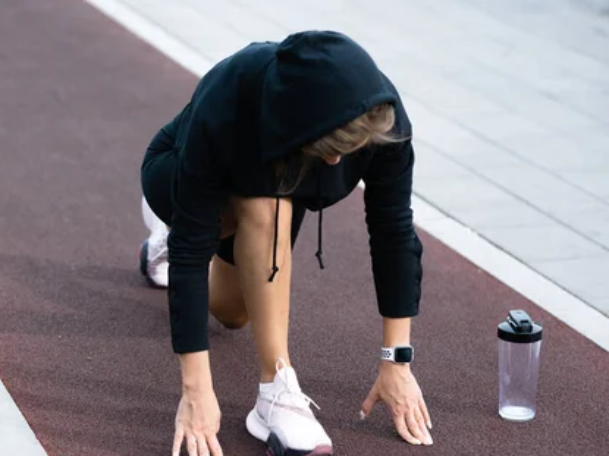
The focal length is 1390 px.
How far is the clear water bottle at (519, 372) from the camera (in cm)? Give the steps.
Opposite edges: (518, 309), (518, 422)
True size: about 36.9 cm
Size in pixels = 422 - 309 = 113 px
Depth = focal length * true size / size in pixels = 1390 * 36.9 / 113 = 453.9 cm
